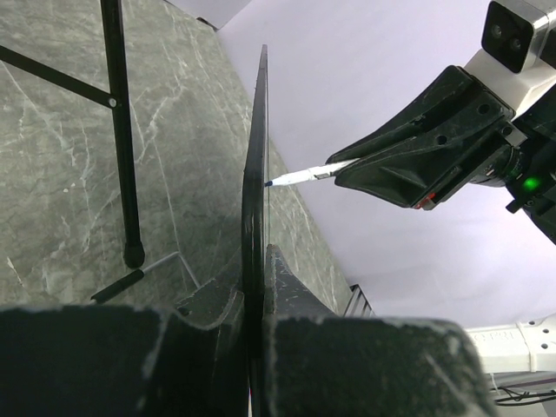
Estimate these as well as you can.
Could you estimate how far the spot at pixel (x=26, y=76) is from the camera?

33.2 cm.

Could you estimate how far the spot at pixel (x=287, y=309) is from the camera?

7.8 cm.

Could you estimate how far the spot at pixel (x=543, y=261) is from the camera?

65.7 cm.

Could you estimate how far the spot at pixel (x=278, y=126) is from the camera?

81.4 cm.

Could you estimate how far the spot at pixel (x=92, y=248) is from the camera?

31.1 cm.

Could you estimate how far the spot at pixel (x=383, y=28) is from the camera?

68.5 cm.

